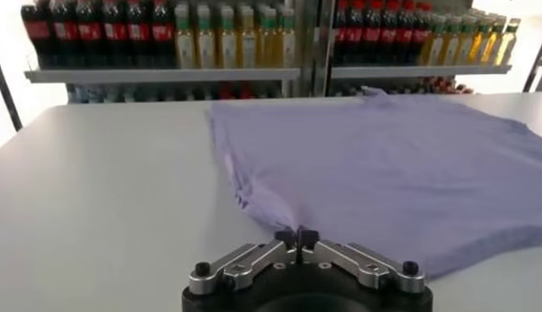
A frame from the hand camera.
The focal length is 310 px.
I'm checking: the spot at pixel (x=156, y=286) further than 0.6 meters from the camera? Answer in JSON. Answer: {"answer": false}
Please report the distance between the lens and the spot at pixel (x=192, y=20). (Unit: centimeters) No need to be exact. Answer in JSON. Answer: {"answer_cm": 105}
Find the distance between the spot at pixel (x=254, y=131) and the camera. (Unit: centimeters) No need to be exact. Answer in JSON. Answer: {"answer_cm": 50}
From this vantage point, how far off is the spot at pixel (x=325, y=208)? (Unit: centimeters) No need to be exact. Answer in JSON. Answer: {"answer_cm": 34}
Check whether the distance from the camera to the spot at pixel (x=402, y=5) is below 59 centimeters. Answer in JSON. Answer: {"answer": false}
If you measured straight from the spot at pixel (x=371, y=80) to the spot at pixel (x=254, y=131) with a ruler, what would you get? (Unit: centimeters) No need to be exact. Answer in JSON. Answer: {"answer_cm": 113}
